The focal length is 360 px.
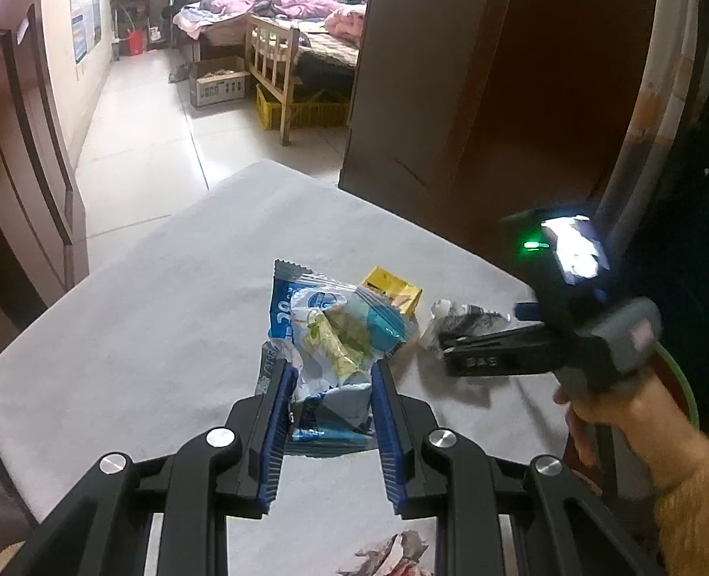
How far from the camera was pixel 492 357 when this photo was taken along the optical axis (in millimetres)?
212

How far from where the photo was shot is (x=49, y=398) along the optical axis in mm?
233

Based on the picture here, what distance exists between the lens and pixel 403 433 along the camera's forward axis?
3.25 inches

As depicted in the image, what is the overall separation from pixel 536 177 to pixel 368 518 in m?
0.497

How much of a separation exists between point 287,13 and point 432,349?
2341 millimetres

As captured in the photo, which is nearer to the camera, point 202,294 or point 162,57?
point 202,294

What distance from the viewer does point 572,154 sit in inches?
15.76

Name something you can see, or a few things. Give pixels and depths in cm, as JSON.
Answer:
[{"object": "table", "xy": [146, 334], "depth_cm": 30.4}, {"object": "blue snack wrapper", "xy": [332, 340], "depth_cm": 13.1}]

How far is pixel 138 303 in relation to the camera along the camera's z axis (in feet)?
1.066

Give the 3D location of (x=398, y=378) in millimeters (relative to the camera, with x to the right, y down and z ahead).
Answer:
(42, 85, 328)

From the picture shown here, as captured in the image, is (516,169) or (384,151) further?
(384,151)

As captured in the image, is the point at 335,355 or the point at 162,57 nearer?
the point at 335,355

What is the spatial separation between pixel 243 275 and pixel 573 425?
0.343 m

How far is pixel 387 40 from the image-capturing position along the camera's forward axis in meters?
0.792

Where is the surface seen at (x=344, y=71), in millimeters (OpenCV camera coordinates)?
(-27, -892, 1286)

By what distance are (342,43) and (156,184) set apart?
1.219 metres

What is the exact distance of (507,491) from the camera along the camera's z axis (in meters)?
0.066

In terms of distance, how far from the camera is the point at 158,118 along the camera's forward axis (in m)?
1.582
